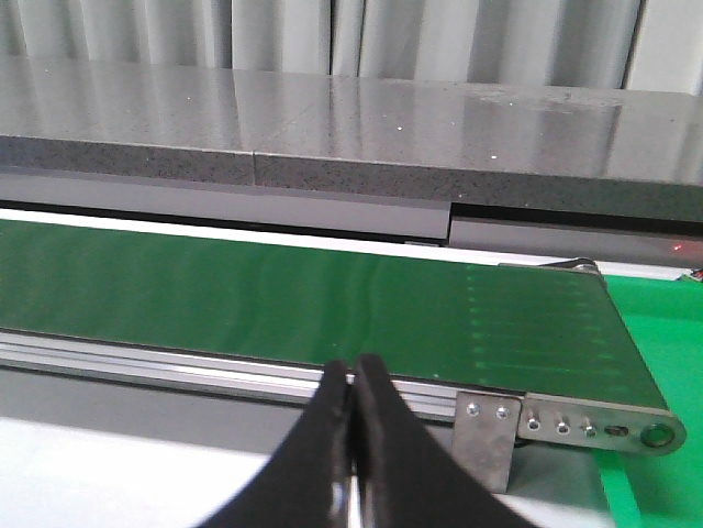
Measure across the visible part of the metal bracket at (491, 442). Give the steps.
Physical span ~ 3.2 cm
Endpoints: (453, 436), (513, 446)
Span in the image = sqrt((513 - 453)**2 + (446 - 436)**2) = 61 px
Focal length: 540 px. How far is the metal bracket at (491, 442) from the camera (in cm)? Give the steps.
Depth = focal length * physical span / span in the image = 540 * 3.2 / 61 = 28.3 cm
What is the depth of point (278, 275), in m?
0.399
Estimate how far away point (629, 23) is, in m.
1.043
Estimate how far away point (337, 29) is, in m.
1.176
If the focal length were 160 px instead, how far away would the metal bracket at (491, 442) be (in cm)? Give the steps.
Depth = focal length * physical span / span in the image = 160 * 3.2 / 61 = 8.4 cm
